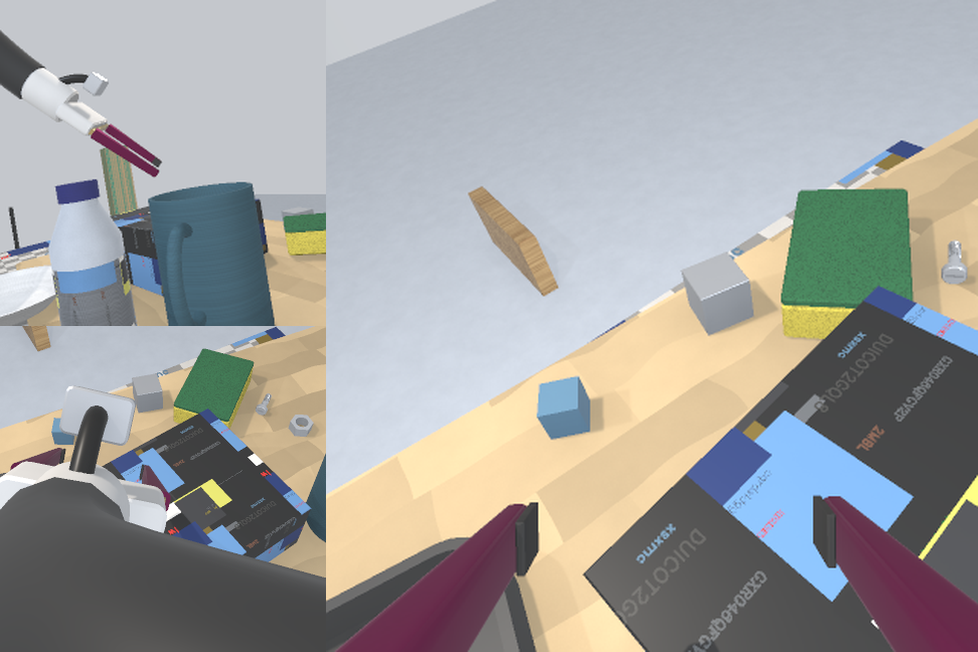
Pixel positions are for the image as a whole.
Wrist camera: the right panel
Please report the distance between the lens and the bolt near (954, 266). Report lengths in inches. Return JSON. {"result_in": 13.5}
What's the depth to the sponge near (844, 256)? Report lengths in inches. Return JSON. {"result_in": 13.5}
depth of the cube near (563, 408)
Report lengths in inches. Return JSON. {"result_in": 12.7}
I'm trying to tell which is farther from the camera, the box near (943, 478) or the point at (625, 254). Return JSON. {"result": "point at (625, 254)"}
